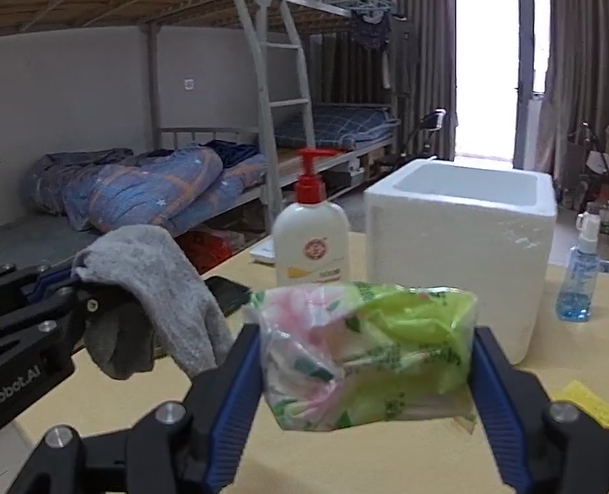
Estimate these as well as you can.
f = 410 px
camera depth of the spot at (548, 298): 45.9 cm.
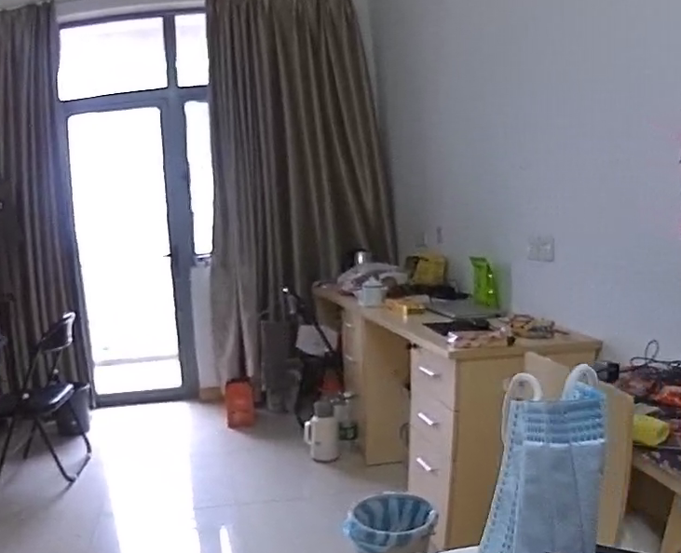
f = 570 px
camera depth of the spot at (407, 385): 250.7 cm.
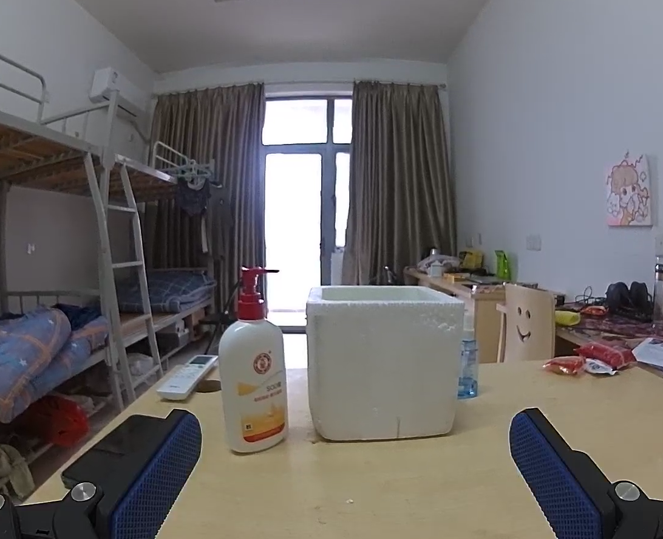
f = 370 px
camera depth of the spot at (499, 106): 253.0 cm.
